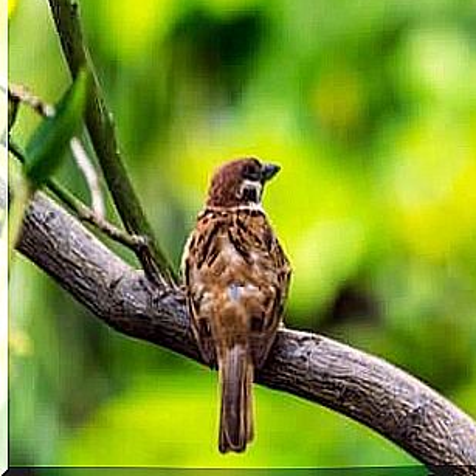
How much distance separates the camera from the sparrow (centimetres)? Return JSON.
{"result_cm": 106.3}

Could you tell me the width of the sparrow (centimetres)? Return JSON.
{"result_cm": 5.2}

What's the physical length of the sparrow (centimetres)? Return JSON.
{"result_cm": 14.8}

